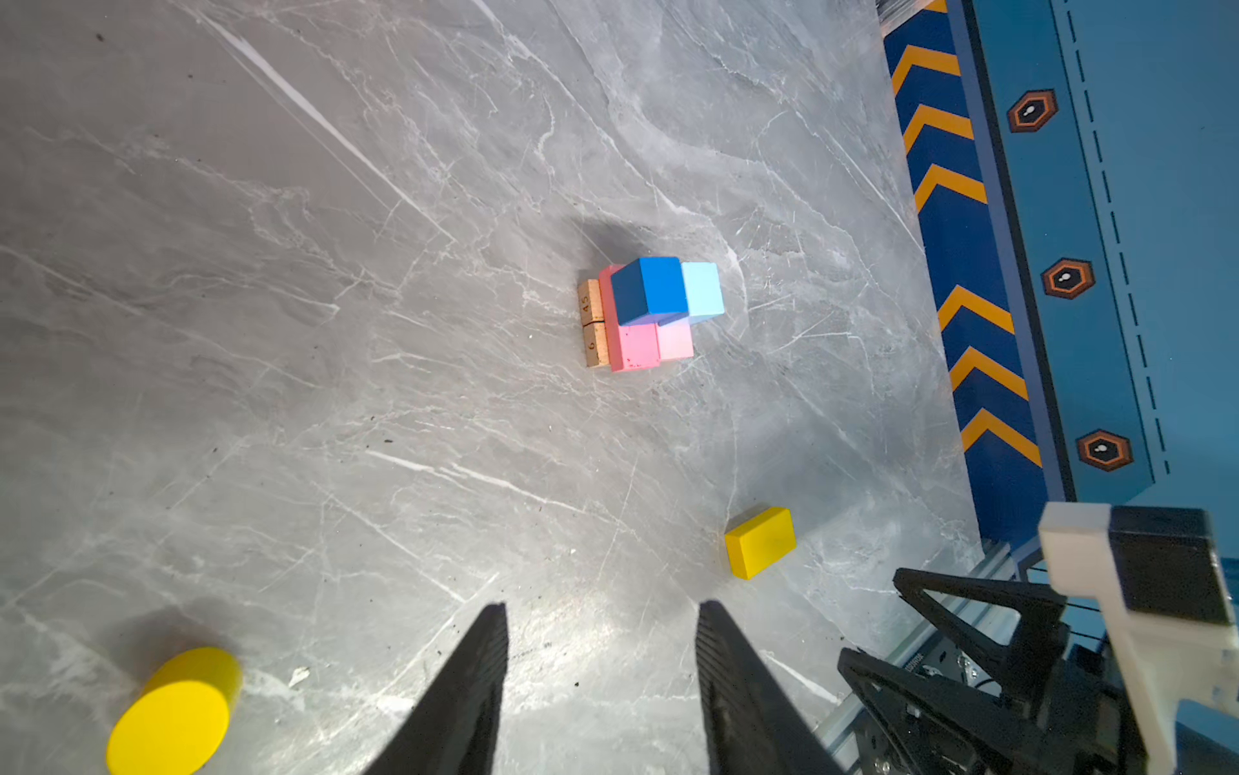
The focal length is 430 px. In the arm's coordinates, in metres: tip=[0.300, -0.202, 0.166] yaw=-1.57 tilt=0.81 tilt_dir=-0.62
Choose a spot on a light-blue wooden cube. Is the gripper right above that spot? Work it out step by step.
Light-blue wooden cube: at (702, 288)
Spot straight below the gripper: (441, 533)
Gap right in the picture ≈ 0.127 m
Gap up in the picture ≈ 0.128 m
Picture right, in the arm's axes = (cos(yaw), sin(yaw)) = (cos(-1.57), sin(-1.57)) = (0.001, -1.000)
Picture up, in the arm's axes = (-sin(yaw), cos(yaw)) = (1.000, 0.001)
Move = gap right × picture right + gap up × picture up = 0.127 × (0.001, -1.000) + 0.128 × (1.000, 0.001) = (0.128, -0.127) m
New position = tip + move = (0.300, -0.202) + (0.128, -0.127) = (0.428, -0.329) m
Length of the move = √(0.128² + (-0.127)²) = 0.180 m
Lined up (within 0.02 m)? 0.180 ≥ 0.02, so no
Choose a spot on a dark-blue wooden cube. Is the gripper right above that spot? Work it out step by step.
Dark-blue wooden cube: at (647, 288)
Spot straight below the gripper: (441, 533)
Gap right in the picture ≈ 0.086 m
Gap up in the picture ≈ 0.120 m
Picture right, in the arm's axes = (cos(yaw), sin(yaw)) = (cos(-1.57), sin(-1.57)) = (0.001, -1.000)
Picture up, in the arm's axes = (-sin(yaw), cos(yaw)) = (1.000, 0.001)
Move = gap right × picture right + gap up × picture up = 0.086 × (0.001, -1.000) + 0.120 × (1.000, 0.001) = (0.120, -0.086) m
New position = tip + move = (0.300, -0.202) + (0.120, -0.086) = (0.420, -0.288) m
Length of the move = √(0.120² + (-0.086)²) = 0.148 m
Lined up (within 0.02 m)? 0.148 ≥ 0.02, so no
